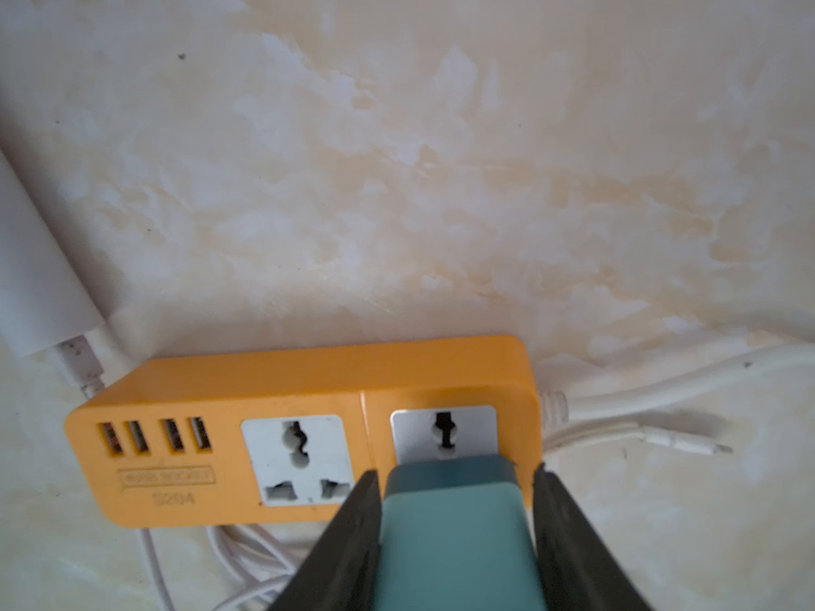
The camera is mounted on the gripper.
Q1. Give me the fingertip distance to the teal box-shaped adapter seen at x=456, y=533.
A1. 1.6 cm

